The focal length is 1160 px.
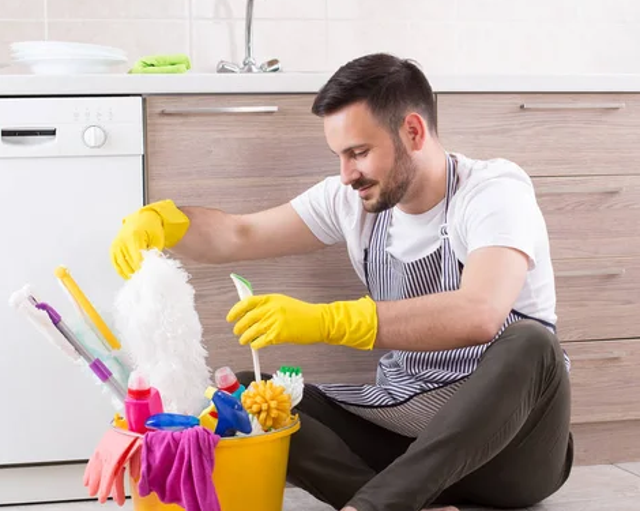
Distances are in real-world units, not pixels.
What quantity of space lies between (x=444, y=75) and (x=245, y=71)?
61 cm

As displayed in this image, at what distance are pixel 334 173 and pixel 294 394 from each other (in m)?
0.69

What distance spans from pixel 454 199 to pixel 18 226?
2.89 feet

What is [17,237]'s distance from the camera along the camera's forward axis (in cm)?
235

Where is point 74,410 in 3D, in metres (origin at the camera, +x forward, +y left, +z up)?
(2.40, 0.51, -0.32)

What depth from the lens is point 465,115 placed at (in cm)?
252

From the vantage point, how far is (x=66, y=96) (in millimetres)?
2365

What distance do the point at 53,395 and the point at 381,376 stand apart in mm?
673

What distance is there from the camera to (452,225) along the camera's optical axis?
6.98 ft

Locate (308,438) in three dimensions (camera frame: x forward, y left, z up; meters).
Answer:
(2.09, 0.02, -0.33)

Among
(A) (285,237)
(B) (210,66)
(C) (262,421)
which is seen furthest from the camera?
(B) (210,66)

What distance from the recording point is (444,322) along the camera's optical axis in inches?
75.1

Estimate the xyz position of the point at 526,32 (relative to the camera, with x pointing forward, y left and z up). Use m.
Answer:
(3.21, -0.57, 0.62)

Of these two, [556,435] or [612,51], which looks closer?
[556,435]

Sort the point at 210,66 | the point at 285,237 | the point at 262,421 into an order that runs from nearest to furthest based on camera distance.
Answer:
1. the point at 262,421
2. the point at 285,237
3. the point at 210,66

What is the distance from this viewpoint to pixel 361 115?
81.1 inches

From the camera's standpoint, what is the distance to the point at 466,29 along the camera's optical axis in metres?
3.17

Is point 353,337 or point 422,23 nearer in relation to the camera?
point 353,337

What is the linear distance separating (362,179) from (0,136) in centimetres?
76

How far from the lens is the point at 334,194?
7.60 ft

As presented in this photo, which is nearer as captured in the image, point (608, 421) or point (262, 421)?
point (262, 421)

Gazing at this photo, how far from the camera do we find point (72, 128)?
2.36 metres

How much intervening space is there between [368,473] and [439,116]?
2.71 ft
